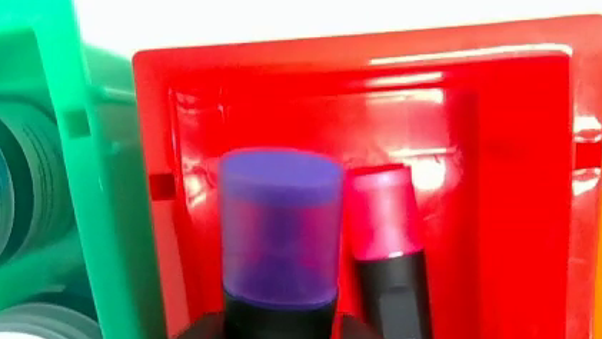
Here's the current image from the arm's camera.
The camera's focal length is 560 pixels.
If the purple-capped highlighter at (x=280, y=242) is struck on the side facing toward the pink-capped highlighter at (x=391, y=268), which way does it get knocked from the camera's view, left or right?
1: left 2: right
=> 1
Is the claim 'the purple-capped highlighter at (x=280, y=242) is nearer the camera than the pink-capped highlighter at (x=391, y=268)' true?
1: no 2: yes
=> 2
